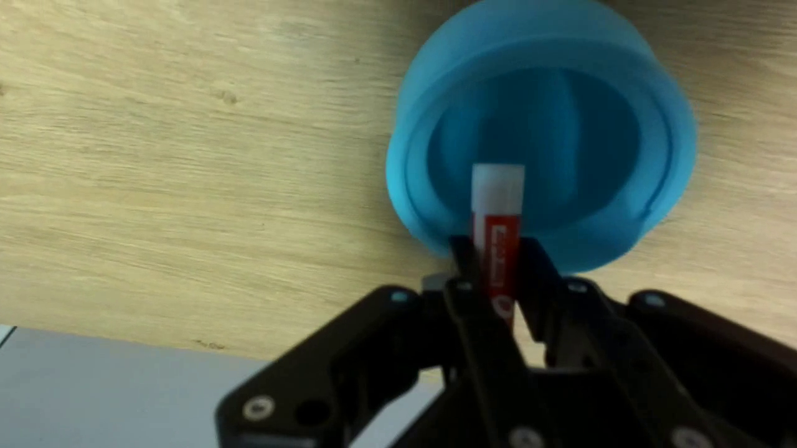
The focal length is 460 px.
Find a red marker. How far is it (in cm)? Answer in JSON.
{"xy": [496, 203], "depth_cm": 15.5}
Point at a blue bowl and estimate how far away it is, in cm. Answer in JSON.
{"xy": [540, 91], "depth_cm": 18.7}
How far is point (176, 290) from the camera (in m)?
0.351
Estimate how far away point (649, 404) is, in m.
0.076
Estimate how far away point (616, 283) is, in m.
0.302
